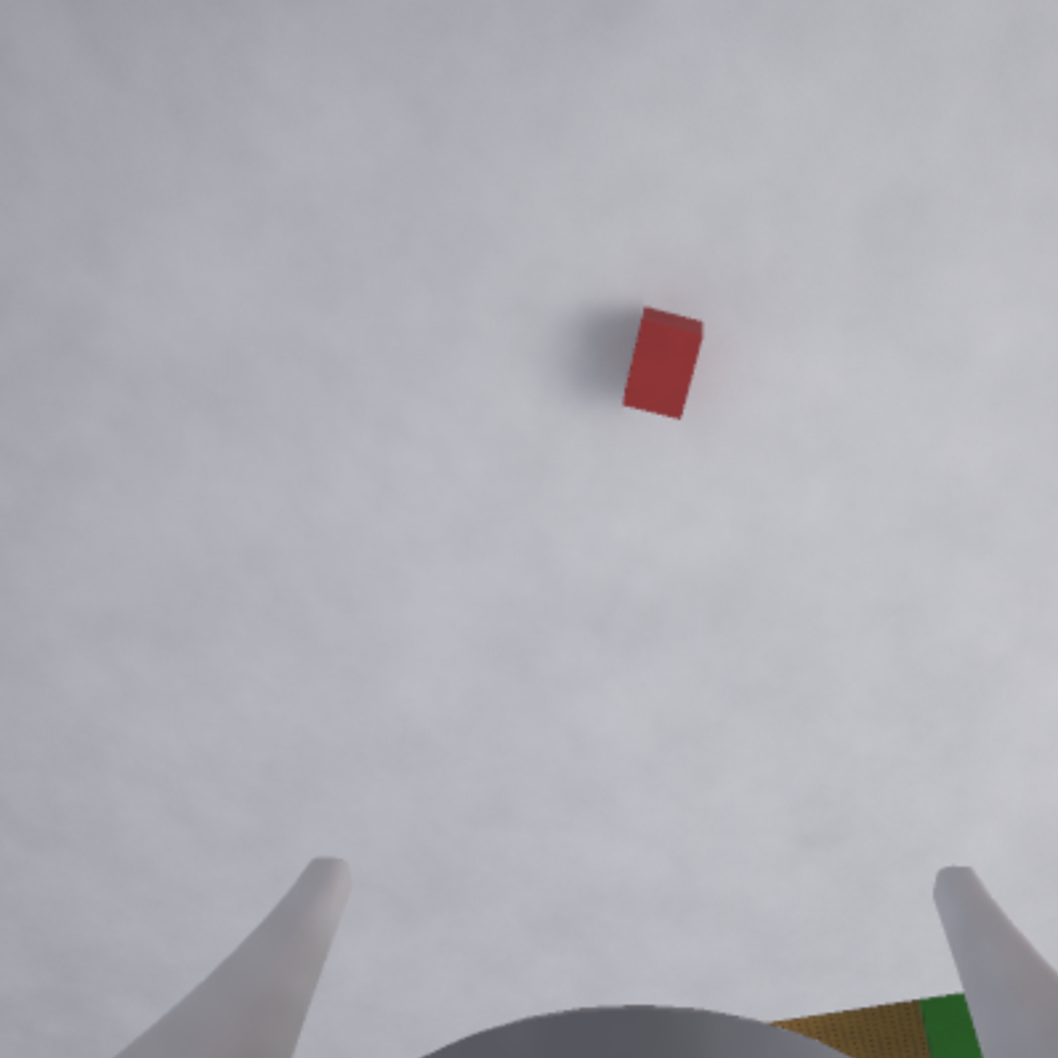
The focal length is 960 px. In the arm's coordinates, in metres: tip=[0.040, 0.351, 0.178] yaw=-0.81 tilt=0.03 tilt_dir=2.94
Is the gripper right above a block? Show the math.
Block: pixel (663, 362)
Where the gripper would land: (669, 382)
Gap right in the image ≈ -0.003 m
Gap up in the image ≈ 0.008 m
Image right, in the arm's axes = (cos(yaw), sin(yaw)) = (cos(-0.81), sin(-0.81)) = (0.689, -0.724)
Image up, in the arm's axes = (-sin(yaw), cos(yaw)) = (0.724, 0.689)
Move = gap right × image right + gap up × image up = -0.003 × (0.689, -0.724) + 0.008 × (0.724, 0.689) = (0.004, 0.008) m
Target = tip + move = (0.040, 0.351) + (0.004, 0.008) = (0.044, 0.359) m
Length of the move = √(0.004² + 0.008²) = 0.009 m
Lined up (within 0.02 m)? 0.009 < 0.02, so yes
